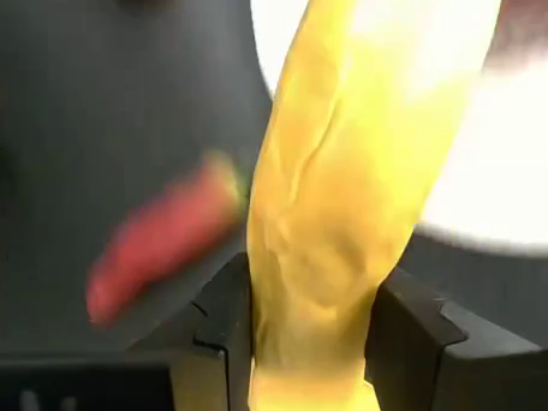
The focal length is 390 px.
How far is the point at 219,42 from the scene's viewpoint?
27.2 cm

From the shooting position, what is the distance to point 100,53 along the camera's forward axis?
0.929ft

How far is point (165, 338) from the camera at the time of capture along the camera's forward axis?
0.062 m

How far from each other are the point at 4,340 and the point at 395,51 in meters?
0.277

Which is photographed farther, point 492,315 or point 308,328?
point 492,315

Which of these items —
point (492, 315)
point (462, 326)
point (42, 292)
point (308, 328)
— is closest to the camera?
point (462, 326)

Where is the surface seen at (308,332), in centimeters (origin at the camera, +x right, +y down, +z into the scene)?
(0.8, 2.9, 9.0)

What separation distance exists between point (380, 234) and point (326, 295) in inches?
0.70

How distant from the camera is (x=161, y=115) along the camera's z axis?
0.871 feet

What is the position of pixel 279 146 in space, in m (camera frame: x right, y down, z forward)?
(0.001, -0.013, 0.083)

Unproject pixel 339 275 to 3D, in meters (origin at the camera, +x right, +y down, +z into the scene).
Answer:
(0.014, 0.015, 0.085)

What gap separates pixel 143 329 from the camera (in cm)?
23.0

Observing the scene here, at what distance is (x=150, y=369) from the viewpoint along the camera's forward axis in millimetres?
37

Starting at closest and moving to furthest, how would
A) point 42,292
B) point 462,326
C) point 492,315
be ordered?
point 462,326 < point 492,315 < point 42,292

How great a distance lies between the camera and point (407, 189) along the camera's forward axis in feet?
0.272

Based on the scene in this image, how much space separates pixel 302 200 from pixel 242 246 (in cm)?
15.8

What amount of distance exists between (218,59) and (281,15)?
0.053 meters

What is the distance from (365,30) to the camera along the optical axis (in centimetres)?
7.4

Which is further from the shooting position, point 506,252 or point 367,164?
point 506,252

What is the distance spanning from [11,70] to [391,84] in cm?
31.6

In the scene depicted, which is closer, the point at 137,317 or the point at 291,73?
the point at 291,73

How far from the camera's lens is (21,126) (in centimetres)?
27.9
